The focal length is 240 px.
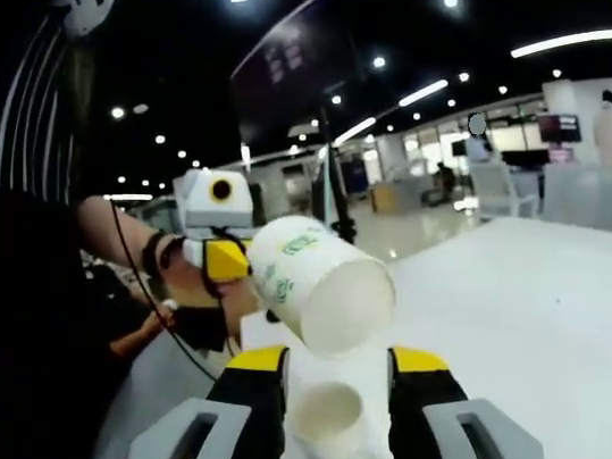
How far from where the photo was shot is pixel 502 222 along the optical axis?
828 mm

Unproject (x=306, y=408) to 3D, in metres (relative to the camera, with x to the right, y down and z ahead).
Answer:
(-0.005, 0.158, 0.172)

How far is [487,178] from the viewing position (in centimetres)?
160.6

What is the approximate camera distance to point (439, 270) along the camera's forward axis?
0.590 meters

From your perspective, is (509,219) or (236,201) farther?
(509,219)

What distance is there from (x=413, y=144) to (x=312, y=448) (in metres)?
6.471

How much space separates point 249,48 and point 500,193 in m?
3.058

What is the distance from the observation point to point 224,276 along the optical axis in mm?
163

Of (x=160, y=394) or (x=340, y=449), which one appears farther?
(x=160, y=394)

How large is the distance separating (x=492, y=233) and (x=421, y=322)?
0.621 m

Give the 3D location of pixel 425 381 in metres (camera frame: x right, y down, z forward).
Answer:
(0.043, 0.056, 0.068)

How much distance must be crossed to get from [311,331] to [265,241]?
2.54 inches

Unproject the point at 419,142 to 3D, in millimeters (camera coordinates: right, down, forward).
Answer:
(2868, -2304, 5457)

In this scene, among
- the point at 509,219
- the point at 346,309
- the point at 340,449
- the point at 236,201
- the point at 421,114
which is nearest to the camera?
the point at 346,309

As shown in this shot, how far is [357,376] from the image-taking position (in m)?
0.320

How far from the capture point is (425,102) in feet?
16.340

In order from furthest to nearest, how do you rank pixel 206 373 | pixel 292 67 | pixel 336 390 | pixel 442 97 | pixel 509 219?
1. pixel 442 97
2. pixel 509 219
3. pixel 292 67
4. pixel 206 373
5. pixel 336 390

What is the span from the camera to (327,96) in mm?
562

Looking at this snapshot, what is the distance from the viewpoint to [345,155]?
6040 millimetres

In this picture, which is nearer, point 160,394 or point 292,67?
point 160,394

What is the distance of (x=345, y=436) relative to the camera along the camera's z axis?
0.138 meters

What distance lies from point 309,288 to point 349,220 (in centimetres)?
73.1

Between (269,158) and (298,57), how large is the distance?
5.960 m
